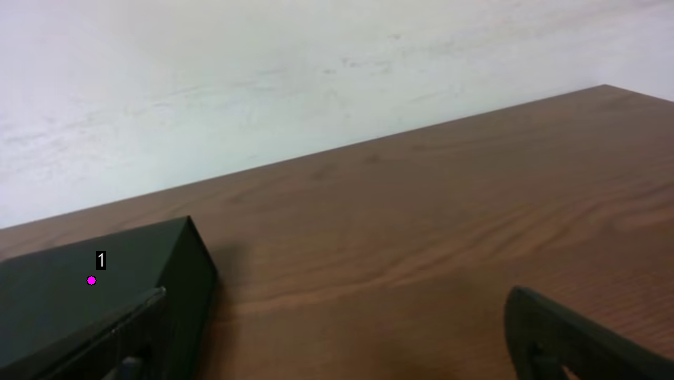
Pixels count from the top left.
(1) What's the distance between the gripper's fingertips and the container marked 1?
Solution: 11.2 inches
